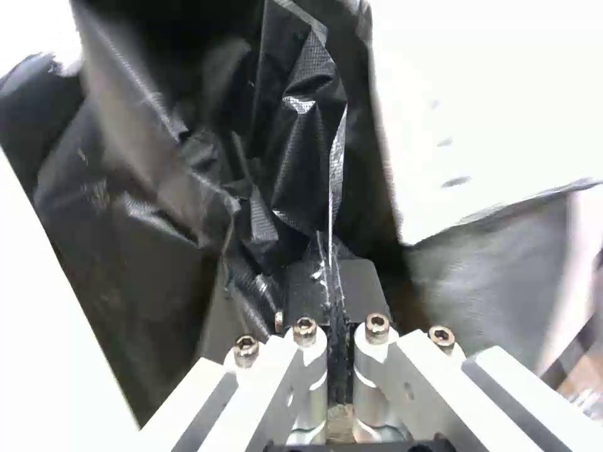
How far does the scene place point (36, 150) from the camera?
7.94 inches

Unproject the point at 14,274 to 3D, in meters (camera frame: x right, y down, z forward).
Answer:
(-0.207, 0.025, 0.219)

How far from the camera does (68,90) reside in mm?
198

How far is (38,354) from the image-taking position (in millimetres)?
233

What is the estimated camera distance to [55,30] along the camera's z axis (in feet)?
0.637

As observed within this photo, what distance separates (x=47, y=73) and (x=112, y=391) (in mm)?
194

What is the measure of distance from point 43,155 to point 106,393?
0.155 metres

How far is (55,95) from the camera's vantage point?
0.646 ft

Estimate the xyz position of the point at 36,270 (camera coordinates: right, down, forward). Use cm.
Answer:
(-19.6, 2.3, 22.4)

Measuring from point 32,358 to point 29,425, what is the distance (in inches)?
1.68

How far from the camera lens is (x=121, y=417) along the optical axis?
0.270m

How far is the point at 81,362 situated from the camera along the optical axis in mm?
248

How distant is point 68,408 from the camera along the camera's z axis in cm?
24.9

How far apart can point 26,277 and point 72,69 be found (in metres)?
0.120

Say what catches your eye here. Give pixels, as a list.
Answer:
- trash bag (296, 144)
